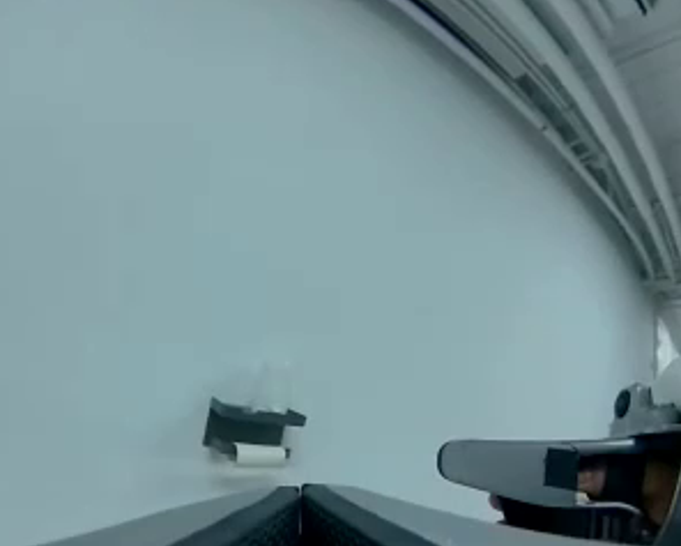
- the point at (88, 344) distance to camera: 20.1 inches
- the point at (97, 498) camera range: 18.0 inches
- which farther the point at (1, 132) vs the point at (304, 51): the point at (304, 51)
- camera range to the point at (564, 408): 59.8 inches
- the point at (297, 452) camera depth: 27.8 inches
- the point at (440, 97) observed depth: 50.5 inches
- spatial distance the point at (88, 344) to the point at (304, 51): 37.2 inches
